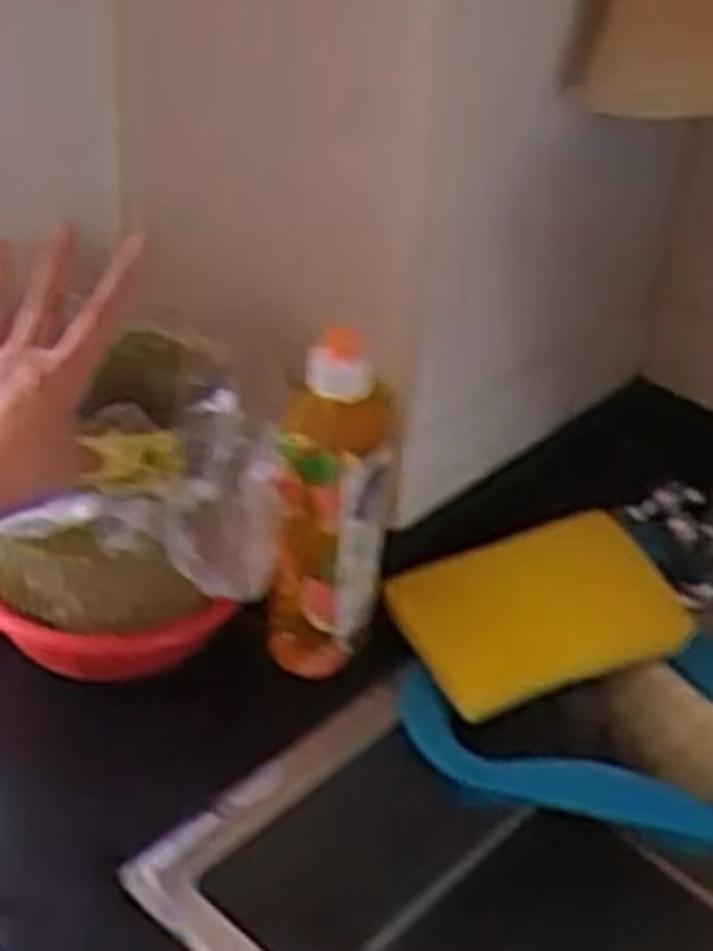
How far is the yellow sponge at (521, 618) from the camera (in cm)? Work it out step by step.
Edge pixels: (416, 657), (661, 572)
True span ≈ 15.1 cm
Apparent span = √((661 - 416)² + (657 - 572)²) = 259 px
Focal length ≈ 1390 px
Distance from the camera = focal length · true span / apparent span = 1390 · 15.1 / 259 = 81.0 cm
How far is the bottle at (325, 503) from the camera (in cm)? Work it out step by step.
Edge pixels: (343, 328), (321, 678)
True span ≈ 19.9 cm
Apparent span = √((343 - 321)² + (678 - 328)²) = 351 px
Distance from the camera = focal length · true span / apparent span = 1390 · 19.9 / 351 = 78.8 cm
